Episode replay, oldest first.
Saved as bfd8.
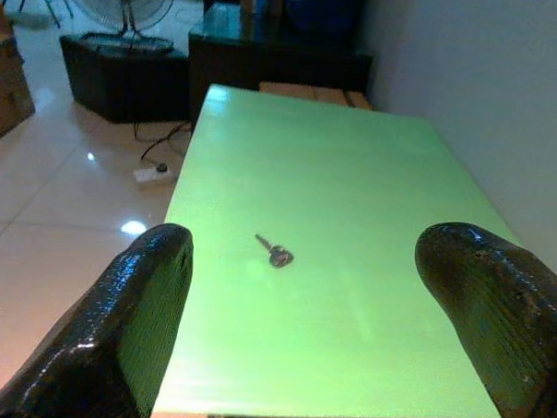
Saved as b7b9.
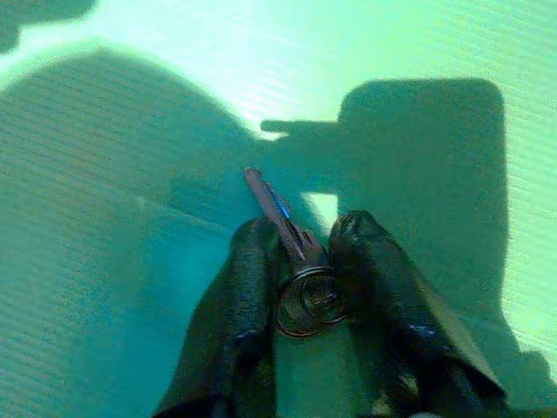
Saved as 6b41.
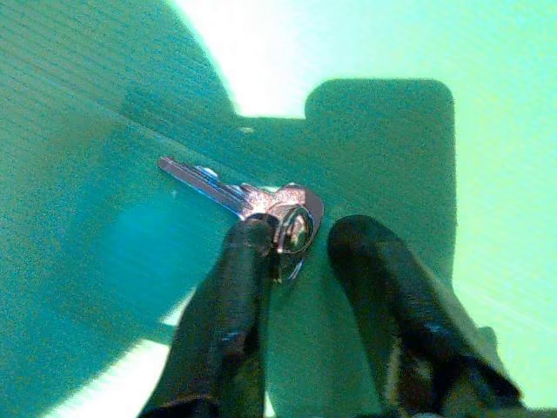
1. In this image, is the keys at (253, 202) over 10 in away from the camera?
No.
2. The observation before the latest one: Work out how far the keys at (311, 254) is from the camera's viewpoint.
About 4.1 in.
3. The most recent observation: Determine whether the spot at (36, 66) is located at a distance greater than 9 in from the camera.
No.
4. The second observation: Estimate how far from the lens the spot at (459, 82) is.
About 4.1 in.
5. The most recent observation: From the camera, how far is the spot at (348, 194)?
About 4.2 in.
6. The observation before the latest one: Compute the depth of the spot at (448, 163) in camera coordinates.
About 4.1 in.
